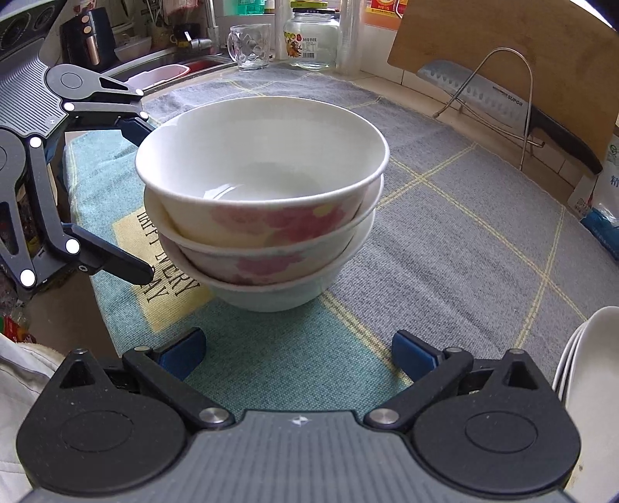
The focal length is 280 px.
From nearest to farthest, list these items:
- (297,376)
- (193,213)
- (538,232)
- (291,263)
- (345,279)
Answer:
(193,213) < (291,263) < (297,376) < (345,279) < (538,232)

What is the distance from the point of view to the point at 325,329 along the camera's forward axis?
0.158 meters

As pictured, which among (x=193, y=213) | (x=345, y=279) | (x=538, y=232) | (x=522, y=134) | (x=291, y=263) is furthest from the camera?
(x=522, y=134)

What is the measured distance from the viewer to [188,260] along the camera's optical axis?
110 millimetres

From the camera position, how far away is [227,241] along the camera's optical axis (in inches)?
3.55

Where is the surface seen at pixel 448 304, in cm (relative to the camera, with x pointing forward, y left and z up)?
(16.8, -9.6, -2.5)

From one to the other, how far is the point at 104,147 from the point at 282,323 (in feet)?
1.111

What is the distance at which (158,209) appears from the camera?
0.100 metres

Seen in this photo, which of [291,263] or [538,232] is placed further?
[538,232]

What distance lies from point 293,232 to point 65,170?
39.9 centimetres

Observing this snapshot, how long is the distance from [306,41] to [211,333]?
53.4 cm

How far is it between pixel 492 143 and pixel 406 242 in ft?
0.941

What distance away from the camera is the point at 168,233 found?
9.6cm

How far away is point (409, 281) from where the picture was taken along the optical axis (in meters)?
0.177

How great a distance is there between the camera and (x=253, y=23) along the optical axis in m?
0.599

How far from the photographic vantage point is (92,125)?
0.134 metres

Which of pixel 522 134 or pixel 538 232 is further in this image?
pixel 522 134

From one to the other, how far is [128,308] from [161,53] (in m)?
1.122

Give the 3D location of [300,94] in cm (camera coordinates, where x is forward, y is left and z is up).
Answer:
(35.9, -0.2, 24.4)

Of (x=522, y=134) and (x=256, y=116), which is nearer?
(x=256, y=116)

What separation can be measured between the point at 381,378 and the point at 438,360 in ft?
0.180

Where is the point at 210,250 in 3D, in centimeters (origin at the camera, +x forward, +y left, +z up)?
(9.1, 2.9, 0.5)

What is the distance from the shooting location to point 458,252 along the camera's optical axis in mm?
193
